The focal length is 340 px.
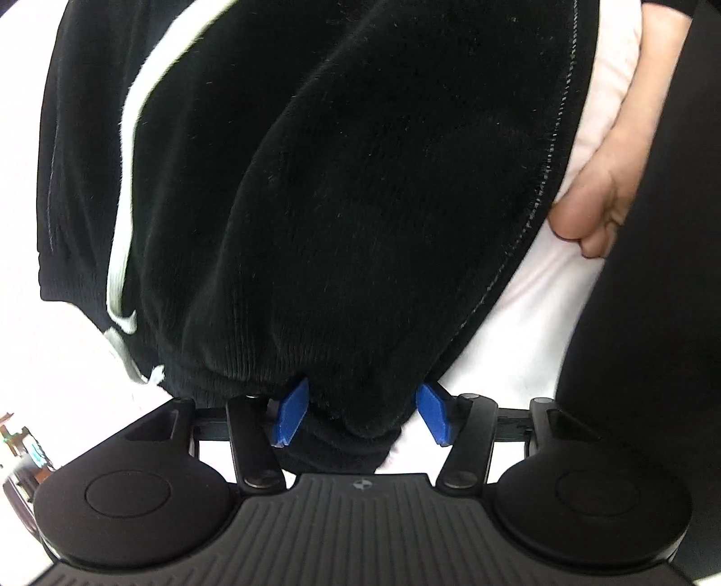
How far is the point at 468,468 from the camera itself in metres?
0.065

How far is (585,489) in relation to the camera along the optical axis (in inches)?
1.94

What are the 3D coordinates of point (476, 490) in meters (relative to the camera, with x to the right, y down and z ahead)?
(0.023, 0.039, 0.058)

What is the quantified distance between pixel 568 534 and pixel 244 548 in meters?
0.055

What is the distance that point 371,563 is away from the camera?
0.134 feet

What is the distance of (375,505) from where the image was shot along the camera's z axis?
5.4cm

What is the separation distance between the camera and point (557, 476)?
2.18 inches

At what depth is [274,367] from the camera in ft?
0.503

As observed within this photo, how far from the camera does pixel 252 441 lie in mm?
76

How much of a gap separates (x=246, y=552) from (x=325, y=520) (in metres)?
0.016

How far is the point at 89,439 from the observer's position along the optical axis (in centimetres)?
33.8

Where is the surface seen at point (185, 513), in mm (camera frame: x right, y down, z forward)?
(-32, 39, 46)

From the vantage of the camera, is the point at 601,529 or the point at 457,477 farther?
the point at 457,477

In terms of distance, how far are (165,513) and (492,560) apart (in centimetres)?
5.7

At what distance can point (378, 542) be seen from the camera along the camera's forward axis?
0.045 meters

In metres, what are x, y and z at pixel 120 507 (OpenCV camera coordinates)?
(-0.046, 0.039, 0.042)

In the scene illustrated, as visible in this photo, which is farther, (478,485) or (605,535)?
(478,485)

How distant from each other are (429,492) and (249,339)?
0.116 metres

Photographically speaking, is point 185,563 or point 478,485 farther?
point 478,485

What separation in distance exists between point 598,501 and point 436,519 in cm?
3.4
